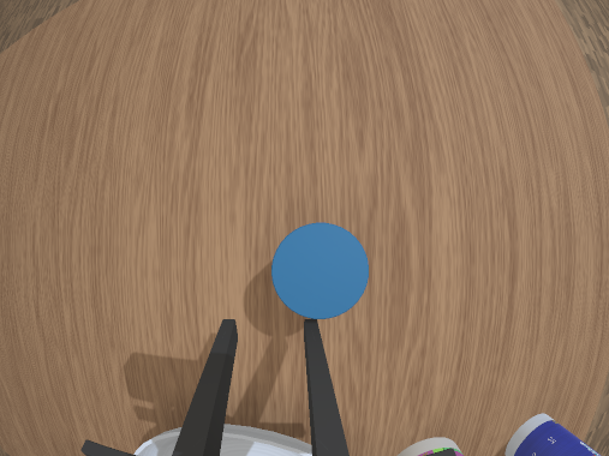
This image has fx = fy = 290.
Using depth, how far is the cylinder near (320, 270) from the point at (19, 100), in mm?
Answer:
423 mm.
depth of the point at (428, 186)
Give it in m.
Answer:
0.18 m.
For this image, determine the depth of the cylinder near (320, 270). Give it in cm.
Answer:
13 cm.
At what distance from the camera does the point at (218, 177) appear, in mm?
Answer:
187 mm.
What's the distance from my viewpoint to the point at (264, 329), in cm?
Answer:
18 cm.
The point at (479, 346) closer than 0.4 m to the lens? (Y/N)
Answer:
Y.
